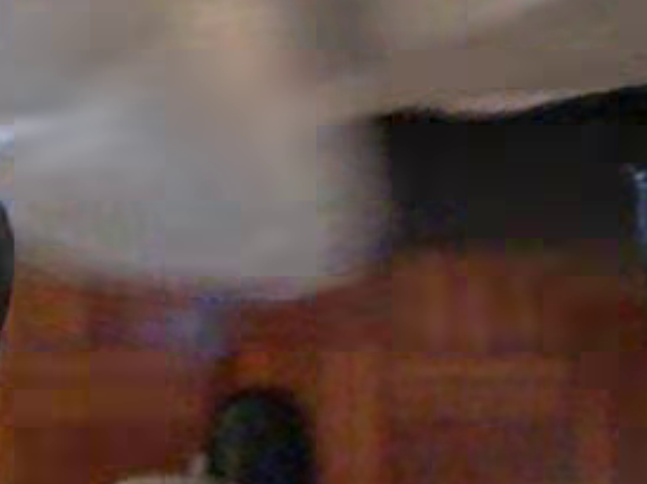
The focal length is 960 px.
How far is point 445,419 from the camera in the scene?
0.673m

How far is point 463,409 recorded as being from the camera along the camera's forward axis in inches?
26.51

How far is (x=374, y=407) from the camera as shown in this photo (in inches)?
26.31

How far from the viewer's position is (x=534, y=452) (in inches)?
26.72

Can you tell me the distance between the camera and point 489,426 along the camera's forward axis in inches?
26.58

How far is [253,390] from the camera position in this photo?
66.2cm

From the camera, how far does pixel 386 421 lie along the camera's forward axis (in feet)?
2.196

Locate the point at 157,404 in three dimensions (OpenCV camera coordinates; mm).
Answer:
(-113, 109, 657)

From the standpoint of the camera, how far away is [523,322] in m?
0.672

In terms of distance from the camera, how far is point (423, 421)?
67.2 centimetres
